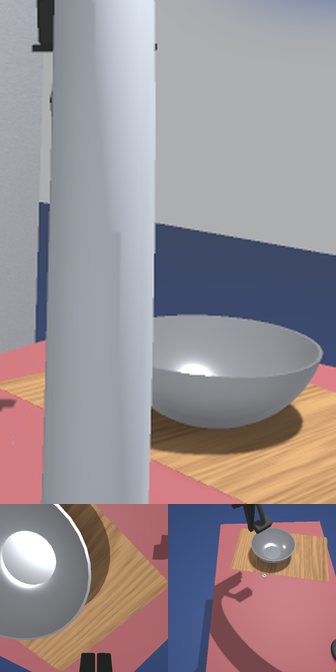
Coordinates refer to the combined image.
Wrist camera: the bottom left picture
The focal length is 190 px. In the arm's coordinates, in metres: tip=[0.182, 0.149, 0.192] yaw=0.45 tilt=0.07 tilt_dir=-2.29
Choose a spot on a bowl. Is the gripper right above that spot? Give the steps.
Bowl: pixel (26, 567)
Spot straight below the gripper: (105, 560)
Error right in the picture ~ -0.114 m
Error up in the picture ~ -0.010 m
Picture right, in the arm's axes = (cos(yaw), sin(yaw)) = (cos(0.45), sin(0.45)) = (0.900, 0.435)
Picture up, in the arm's axes = (-sin(yaw), cos(yaw)) = (-0.435, 0.900)
Move = error right * picture right + error up * picture up = -0.114 * (0.900, 0.435) + (-0.010) * (-0.435, 0.900) = (-0.098, -0.059) m
New position = tip + move = (0.182, 0.149) + (-0.098, -0.059) = (0.084, 0.090) m
Distance to move = sqrt((-0.098)**2 + (-0.059)**2) = 0.114 m
Lined up (within 0.02 m)? 0.114 >= 0.02, so no
